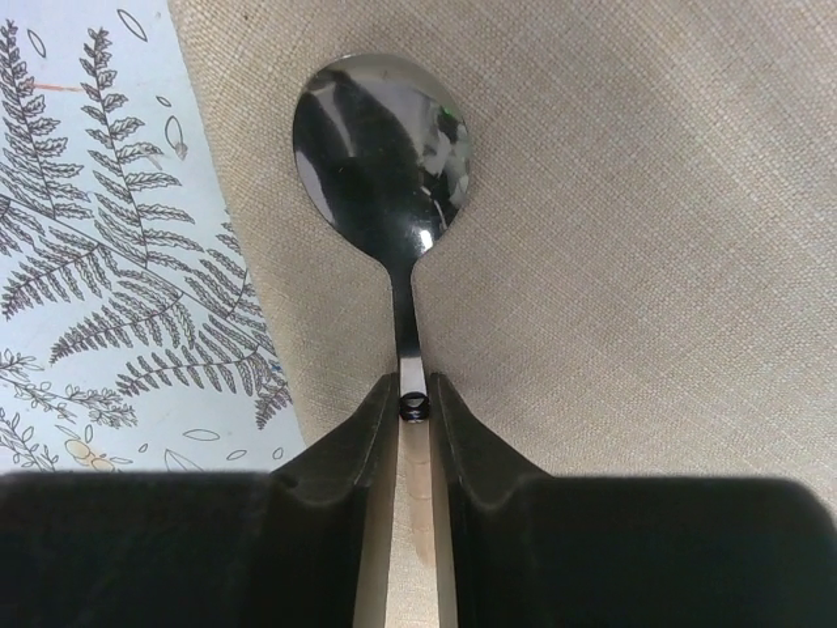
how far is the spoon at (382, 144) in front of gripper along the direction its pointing Approx. 17 millimetres.
